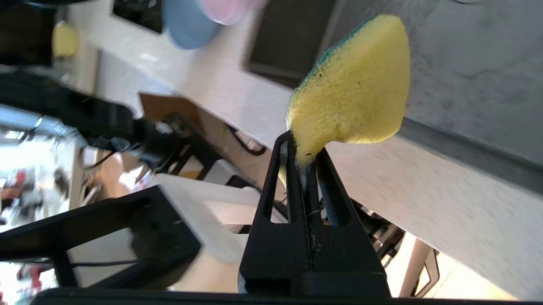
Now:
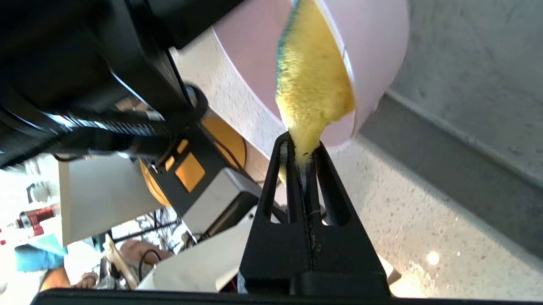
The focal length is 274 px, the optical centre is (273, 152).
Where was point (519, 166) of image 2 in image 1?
[453, 131]
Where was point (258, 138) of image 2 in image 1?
[244, 122]
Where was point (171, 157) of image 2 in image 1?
[175, 161]
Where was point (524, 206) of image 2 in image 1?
[449, 144]
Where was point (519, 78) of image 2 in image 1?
[437, 67]
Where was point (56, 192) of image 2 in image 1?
hidden
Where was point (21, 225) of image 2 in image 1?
[20, 274]
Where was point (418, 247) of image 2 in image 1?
[367, 173]
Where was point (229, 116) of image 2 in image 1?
[222, 111]
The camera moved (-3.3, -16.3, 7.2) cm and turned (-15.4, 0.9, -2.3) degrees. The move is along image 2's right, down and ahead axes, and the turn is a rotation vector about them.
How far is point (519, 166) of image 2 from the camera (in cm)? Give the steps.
In image 1: (453, 131)
Lens distortion: small
Corrected for the turn = (453, 131) rotated by (15.4, -0.9, 2.3) degrees = (459, 62)
Disparity in y = 62 - 166 = -104 px
Pixels from centre = 62 - 152 = -90 px
Depth = (focal length * move down - pixels from centre * move ahead) / disparity = (274 * (-16.3) - (-90) * 7.2) / (-104) = (-4466.2 - (-648)) / (-104) = -3818.2 / (-104) = 36.7 cm
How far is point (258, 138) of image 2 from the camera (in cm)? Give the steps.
In image 1: (244, 122)
Lens distortion: small
Corrected for the turn = (244, 122) rotated by (15.4, -0.9, 2.3) degrees = (240, 42)
Disparity in y = 42 - 138 = -96 px
Pixels from centre = 42 - 152 = -110 px
Depth = (focal length * move down - pixels from centre * move ahead) / disparity = (274 * (-16.3) - (-110) * 7.2) / (-96) = (-4466.2 - (-792)) / (-96) = -3674.2 / (-96) = 38.3 cm
